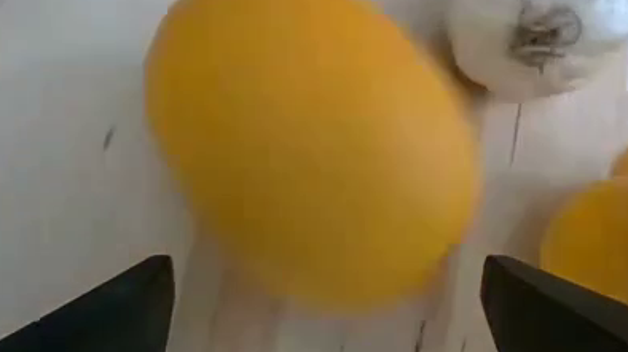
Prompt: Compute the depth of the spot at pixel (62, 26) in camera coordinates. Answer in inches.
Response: Its depth is about 5.4 inches.

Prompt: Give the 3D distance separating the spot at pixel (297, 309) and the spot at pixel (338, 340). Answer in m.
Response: It comes to 0.013 metres.

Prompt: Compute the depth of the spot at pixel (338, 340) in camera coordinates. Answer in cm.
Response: 13.4 centimetres from the camera.

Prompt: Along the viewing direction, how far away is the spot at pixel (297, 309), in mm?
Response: I'd estimate 134 millimetres.

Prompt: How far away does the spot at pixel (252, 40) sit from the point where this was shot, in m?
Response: Roughly 0.096 metres.

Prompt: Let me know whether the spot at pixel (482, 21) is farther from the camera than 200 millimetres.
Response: No.

